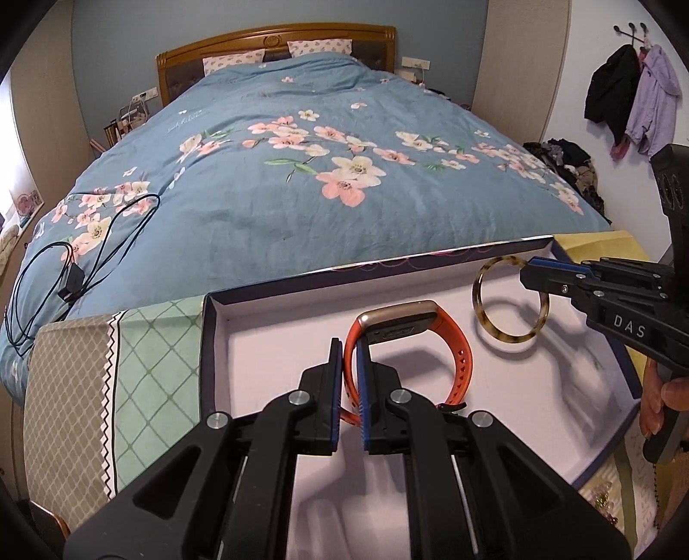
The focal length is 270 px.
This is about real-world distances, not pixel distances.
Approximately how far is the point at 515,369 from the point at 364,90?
127.4 centimetres

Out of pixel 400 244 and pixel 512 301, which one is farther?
pixel 400 244

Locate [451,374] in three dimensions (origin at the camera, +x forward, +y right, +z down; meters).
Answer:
(0.150, 0.066, 0.061)

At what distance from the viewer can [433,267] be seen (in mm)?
180

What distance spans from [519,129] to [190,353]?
229.8cm

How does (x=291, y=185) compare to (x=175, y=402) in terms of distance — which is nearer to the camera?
(x=175, y=402)

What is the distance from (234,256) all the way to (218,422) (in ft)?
0.901

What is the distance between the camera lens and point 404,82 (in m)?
1.226

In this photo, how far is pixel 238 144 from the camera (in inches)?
17.10

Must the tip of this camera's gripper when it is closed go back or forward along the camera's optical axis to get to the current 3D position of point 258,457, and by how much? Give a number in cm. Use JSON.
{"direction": "back", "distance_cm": 8.2}

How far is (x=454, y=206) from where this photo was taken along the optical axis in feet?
1.275

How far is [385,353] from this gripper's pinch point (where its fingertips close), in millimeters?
39

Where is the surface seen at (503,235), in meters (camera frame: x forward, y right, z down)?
(0.387, 0.262, -0.071)

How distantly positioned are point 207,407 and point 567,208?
751mm

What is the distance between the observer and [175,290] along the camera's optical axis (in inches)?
10.57

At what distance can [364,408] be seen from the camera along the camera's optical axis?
0.075 metres

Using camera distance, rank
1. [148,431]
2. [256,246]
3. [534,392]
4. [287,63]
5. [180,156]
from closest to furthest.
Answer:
[148,431], [534,392], [256,246], [180,156], [287,63]

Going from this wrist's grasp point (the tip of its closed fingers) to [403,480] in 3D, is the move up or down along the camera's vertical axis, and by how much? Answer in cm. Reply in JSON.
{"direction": "down", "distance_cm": 7.3}

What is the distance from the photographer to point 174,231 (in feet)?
0.994

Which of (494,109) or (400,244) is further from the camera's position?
(494,109)

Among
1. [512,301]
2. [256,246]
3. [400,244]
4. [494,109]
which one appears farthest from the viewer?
[494,109]

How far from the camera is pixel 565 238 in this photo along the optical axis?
0.237 metres

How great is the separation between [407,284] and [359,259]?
168 millimetres

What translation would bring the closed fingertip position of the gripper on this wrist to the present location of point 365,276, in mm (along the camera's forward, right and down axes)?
(39, 12, -36)

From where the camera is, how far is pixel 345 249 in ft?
1.119

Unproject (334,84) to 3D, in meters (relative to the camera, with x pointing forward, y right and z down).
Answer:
(1.115, -0.066, -1.003)

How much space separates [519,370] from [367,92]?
1.227 metres
